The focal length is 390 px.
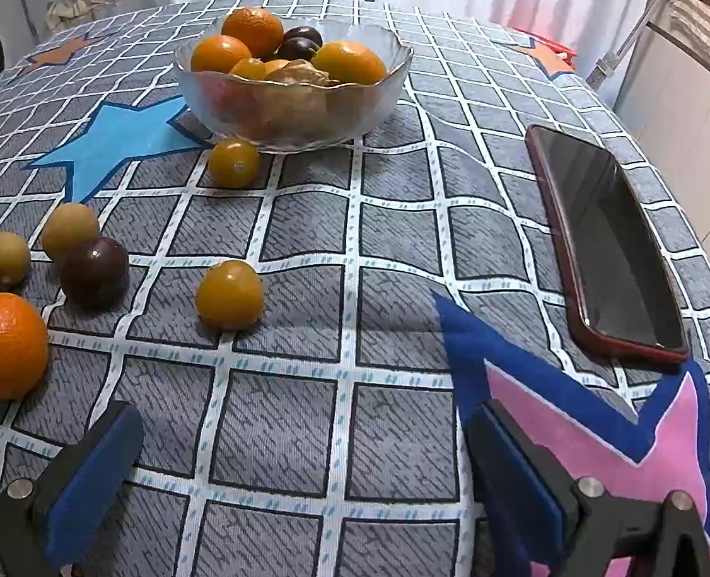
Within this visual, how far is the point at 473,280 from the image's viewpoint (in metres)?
0.15

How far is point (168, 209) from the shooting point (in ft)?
0.52

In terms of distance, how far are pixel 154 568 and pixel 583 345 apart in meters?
0.17

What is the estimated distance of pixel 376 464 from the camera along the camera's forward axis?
0.344ft

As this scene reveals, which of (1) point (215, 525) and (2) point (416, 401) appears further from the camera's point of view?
(2) point (416, 401)

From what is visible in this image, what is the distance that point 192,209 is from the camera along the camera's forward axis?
15.9 cm

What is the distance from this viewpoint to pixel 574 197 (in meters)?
0.18

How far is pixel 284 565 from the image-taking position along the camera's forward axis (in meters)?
0.09

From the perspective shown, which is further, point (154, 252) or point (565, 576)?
point (154, 252)

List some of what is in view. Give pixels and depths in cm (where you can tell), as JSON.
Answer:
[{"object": "dark plum", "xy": [94, 271], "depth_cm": 11.4}, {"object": "glass bowl", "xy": [290, 82]}, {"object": "red-cased phone", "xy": [606, 239], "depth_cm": 16.7}]

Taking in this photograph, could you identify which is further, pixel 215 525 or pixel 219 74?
pixel 219 74

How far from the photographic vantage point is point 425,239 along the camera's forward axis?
0.16 m

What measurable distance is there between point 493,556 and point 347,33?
0.874 ft

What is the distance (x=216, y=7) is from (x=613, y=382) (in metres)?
0.56

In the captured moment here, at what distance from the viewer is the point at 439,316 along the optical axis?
0.438 ft

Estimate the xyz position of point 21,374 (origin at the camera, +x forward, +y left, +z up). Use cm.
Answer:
(8.9, 10.7, -2.8)

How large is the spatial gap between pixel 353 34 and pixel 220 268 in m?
0.18

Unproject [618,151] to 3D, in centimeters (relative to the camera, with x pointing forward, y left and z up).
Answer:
(24.1, -21.3, 10.7)
